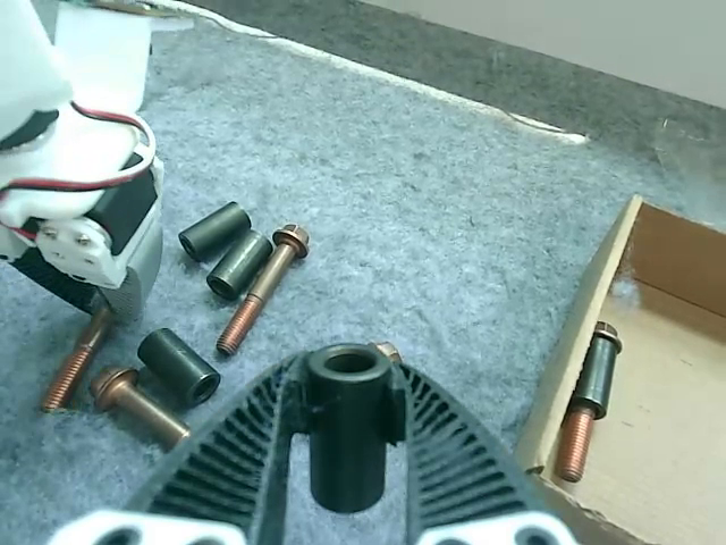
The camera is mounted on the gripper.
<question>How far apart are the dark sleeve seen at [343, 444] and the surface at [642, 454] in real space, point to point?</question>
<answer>170 mm.</answer>
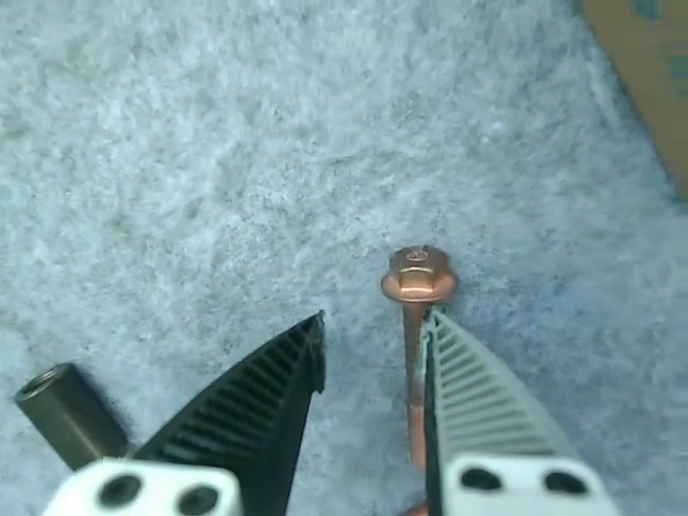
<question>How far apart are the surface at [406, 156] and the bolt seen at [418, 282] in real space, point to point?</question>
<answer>32 mm.</answer>
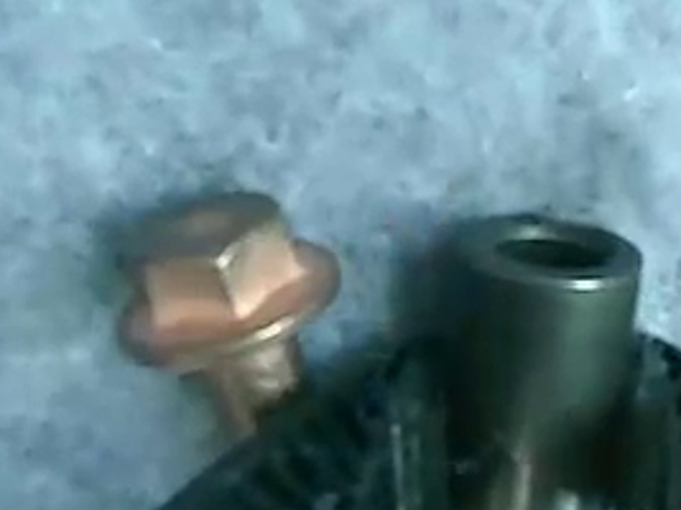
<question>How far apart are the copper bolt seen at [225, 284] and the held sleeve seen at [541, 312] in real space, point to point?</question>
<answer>28 mm.</answer>
